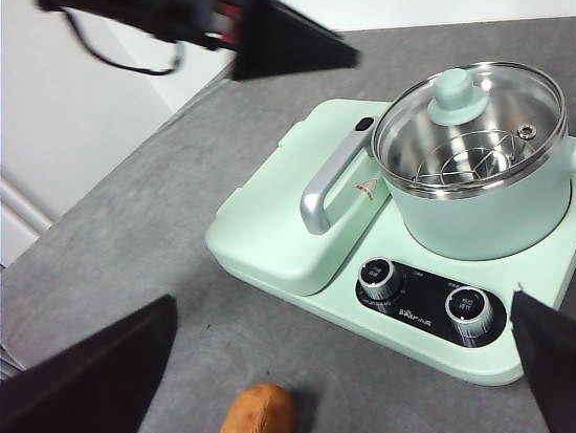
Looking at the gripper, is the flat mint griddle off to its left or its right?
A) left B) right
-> A
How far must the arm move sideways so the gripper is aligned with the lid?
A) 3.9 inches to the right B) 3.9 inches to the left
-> A
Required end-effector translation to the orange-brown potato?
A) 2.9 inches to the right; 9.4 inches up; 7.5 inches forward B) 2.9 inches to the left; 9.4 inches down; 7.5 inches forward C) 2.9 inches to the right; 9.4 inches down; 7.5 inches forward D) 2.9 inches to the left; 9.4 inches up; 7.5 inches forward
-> B
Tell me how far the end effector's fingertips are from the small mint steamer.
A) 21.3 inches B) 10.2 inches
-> B
